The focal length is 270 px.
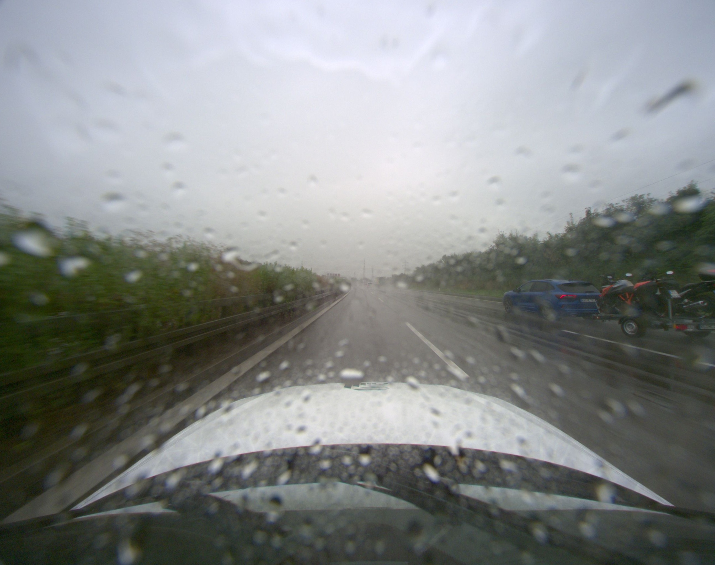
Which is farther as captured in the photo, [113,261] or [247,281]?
[247,281]

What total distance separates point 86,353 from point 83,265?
40.3 inches

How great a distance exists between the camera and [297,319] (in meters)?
10.9

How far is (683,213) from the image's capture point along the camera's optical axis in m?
16.9

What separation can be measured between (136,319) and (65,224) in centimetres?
135

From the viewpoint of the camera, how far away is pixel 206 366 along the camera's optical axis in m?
4.55

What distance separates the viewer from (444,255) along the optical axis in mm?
64745

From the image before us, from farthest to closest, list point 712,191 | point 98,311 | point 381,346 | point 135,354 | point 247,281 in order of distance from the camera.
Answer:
point 712,191 → point 247,281 → point 381,346 → point 135,354 → point 98,311

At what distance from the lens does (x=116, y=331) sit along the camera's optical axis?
3429 mm

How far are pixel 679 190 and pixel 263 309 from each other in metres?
27.5

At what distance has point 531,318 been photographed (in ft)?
35.5

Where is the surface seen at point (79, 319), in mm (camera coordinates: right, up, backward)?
(-3281, -434, -3095)

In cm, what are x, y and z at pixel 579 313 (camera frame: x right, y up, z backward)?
(711, -105, -877)

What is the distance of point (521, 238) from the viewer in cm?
3504

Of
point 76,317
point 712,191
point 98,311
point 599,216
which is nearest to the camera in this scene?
point 76,317

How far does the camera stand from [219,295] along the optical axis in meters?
5.83

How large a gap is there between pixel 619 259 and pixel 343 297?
23.6 m

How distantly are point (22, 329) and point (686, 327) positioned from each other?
10.8m

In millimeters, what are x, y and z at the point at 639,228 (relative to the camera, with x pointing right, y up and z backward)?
(20180, 3790, -19513)

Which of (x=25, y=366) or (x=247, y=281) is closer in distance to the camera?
(x=25, y=366)

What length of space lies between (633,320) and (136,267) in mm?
11149

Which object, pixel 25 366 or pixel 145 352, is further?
pixel 145 352

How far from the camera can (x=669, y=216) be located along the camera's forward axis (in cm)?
1814
